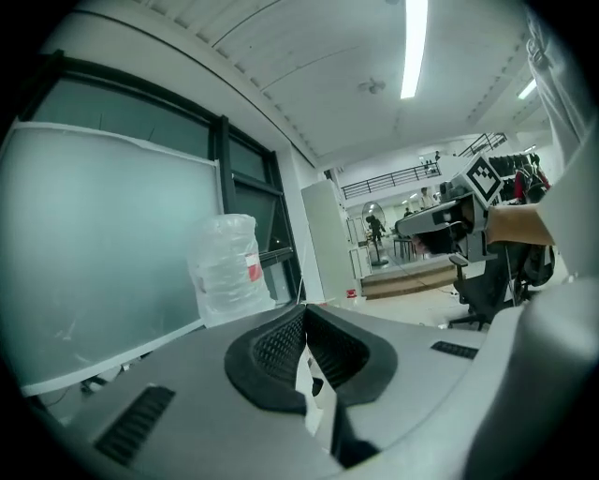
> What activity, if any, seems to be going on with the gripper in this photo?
No clear task is under way; the gripper just seems to be held up in a large indoor room.
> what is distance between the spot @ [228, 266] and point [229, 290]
0.08 m
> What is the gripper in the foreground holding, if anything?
Nothing that can be seen
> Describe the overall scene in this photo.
A wide-angle view shows a bright, white-walled indoor space with dark-framed windows and a frosted panel on the left. A wrapped, translucent plastic bundle stands near the windows, and a black-and-white square marker, an office chair and hanging clothes are on the right. In the background are a standing fan, wooden steps and an upper level with a railing.
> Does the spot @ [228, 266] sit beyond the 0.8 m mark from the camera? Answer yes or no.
no
